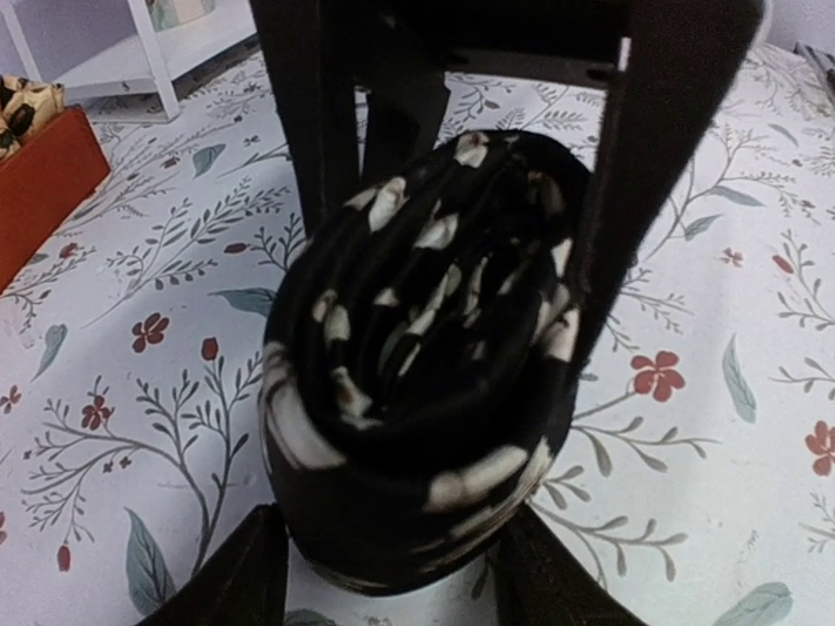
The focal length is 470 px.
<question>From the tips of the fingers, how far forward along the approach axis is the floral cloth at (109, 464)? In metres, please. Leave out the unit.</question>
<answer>0.021</answer>
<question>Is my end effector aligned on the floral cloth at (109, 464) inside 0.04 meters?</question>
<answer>no</answer>
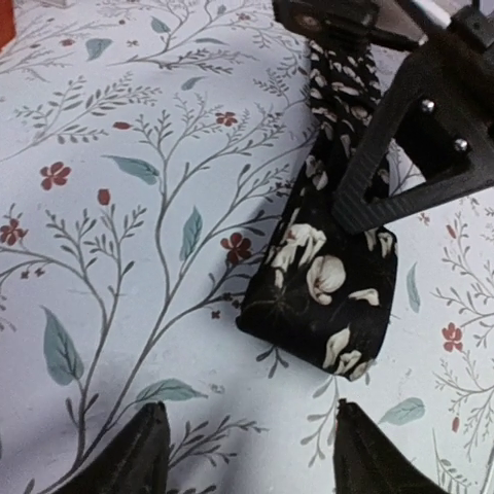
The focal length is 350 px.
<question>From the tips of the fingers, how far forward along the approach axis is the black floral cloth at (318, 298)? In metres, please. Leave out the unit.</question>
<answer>0.038</answer>
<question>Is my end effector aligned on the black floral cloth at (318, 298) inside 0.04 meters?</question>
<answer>yes</answer>
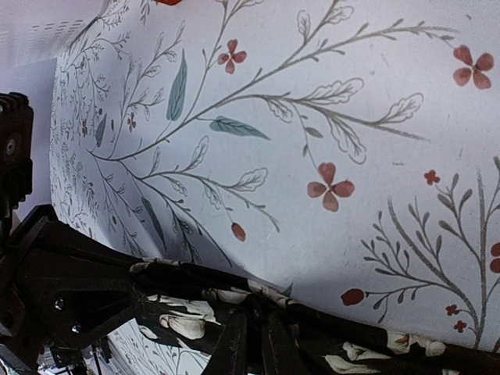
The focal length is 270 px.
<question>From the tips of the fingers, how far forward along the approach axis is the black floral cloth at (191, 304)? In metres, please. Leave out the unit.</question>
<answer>0.008</answer>
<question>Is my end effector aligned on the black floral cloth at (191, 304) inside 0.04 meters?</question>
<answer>yes</answer>
